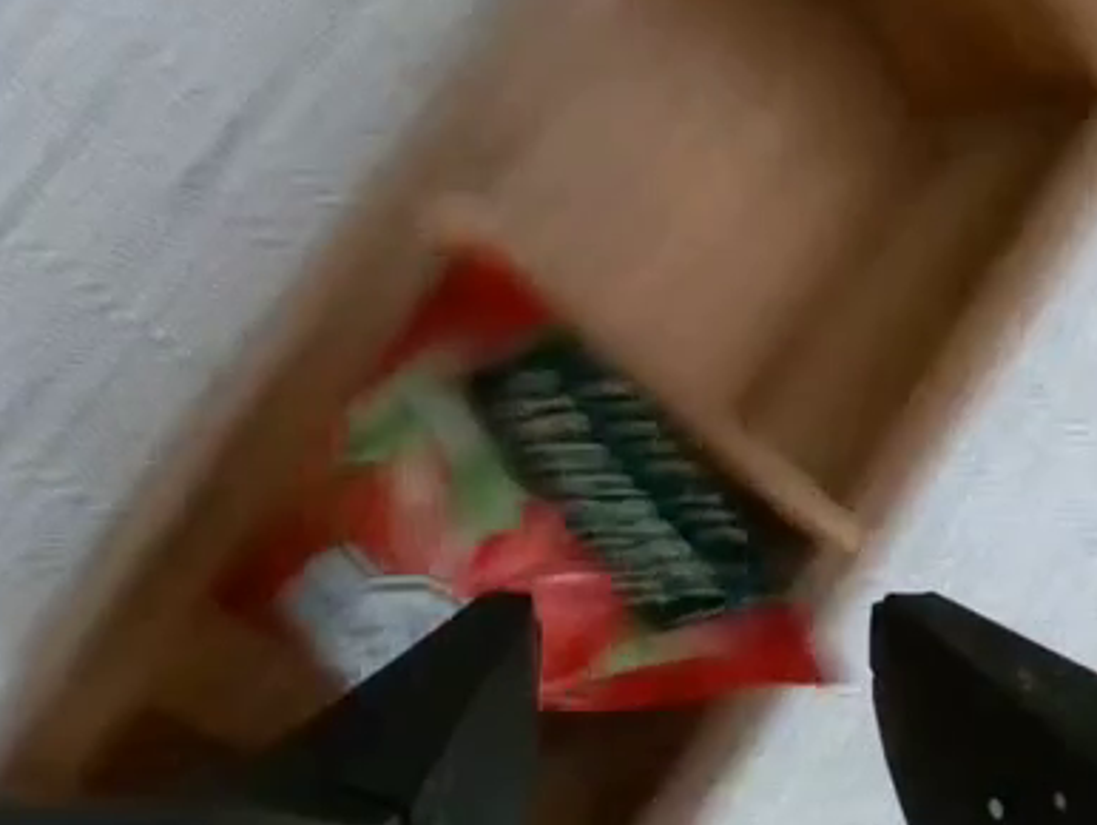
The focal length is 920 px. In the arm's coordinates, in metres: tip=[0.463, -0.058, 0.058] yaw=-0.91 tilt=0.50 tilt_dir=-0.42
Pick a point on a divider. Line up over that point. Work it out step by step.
Divider: pixel (768, 479)
Where the gripper would land: (540, 520)
Error right in the image: about 0.018 m
Error up in the image: about 0.012 m
Image right, in the arm's axes = (cos(yaw), sin(yaw)) = (cos(-0.91), sin(-0.91)) = (0.614, -0.790)
Image up, in the arm's axes = (-sin(yaw), cos(yaw)) = (0.790, 0.614)
Move = error right * image right + error up * image up = 0.018 * (0.614, -0.790) + 0.012 * (0.790, 0.614) = (0.021, -0.007) m
Target = tip + move = (0.463, -0.058) + (0.021, -0.007) = (0.484, -0.065) m
Distance to move = sqrt(0.021^2 + (-0.007)^2) = 0.022 m
Already lined up (within 0.02 m)? 0.022 >= 0.02, so no
